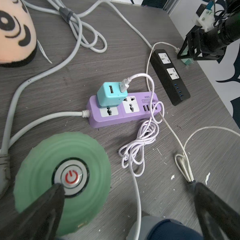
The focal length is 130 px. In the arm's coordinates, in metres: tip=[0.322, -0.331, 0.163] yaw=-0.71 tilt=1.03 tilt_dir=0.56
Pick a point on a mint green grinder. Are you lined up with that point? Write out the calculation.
Mint green grinder: at (46, 157)
Spot straight below the gripper: (108, 191)
Error right in the picture ≈ -0.056 m
Error up in the picture ≈ 0.023 m
Picture right, in the arm's axes = (cos(yaw), sin(yaw)) = (cos(-0.71), sin(-0.71)) = (0.758, -0.652)
Picture up, in the arm's axes = (-sin(yaw), cos(yaw)) = (0.652, 0.758)
Move = error right * picture right + error up * picture up = -0.056 * (0.758, -0.652) + 0.023 * (0.652, 0.758) = (-0.027, 0.054) m
Goal = tip + move = (0.322, -0.331) + (-0.027, 0.054) = (0.295, -0.277) m
Distance to move = sqrt((-0.027)^2 + 0.054^2) = 0.060 m
Lined up (within 0.02 m)? 0.060 >= 0.02, so no
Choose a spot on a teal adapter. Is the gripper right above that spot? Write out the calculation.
Teal adapter: at (110, 93)
Spot straight below the gripper: (108, 191)
Error right in the picture ≈ 0.006 m
Error up in the picture ≈ 0.124 m
Picture right, in the arm's axes = (cos(yaw), sin(yaw)) = (cos(-0.71), sin(-0.71)) = (0.758, -0.652)
Picture up, in the arm's axes = (-sin(yaw), cos(yaw)) = (0.652, 0.758)
Move = error right * picture right + error up * picture up = 0.006 * (0.758, -0.652) + 0.124 * (0.652, 0.758) = (0.085, 0.090) m
Goal = tip + move = (0.322, -0.331) + (0.085, 0.090) = (0.407, -0.241) m
Distance to move = sqrt(0.085^2 + 0.090^2) = 0.124 m
Lined up (within 0.02 m)? 0.124 >= 0.02, so no
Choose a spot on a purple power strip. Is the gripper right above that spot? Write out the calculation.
Purple power strip: at (117, 118)
Spot straight below the gripper: (108, 191)
Error right in the picture ≈ 0.035 m
Error up in the picture ≈ 0.112 m
Picture right, in the arm's axes = (cos(yaw), sin(yaw)) = (cos(-0.71), sin(-0.71)) = (0.758, -0.652)
Picture up, in the arm's axes = (-sin(yaw), cos(yaw)) = (0.652, 0.758)
Move = error right * picture right + error up * picture up = 0.035 * (0.758, -0.652) + 0.112 * (0.652, 0.758) = (0.100, 0.062) m
Goal = tip + move = (0.322, -0.331) + (0.100, 0.062) = (0.422, -0.269) m
Distance to move = sqrt(0.100^2 + 0.062^2) = 0.118 m
Lined up (within 0.02 m)? 0.118 >= 0.02, so no
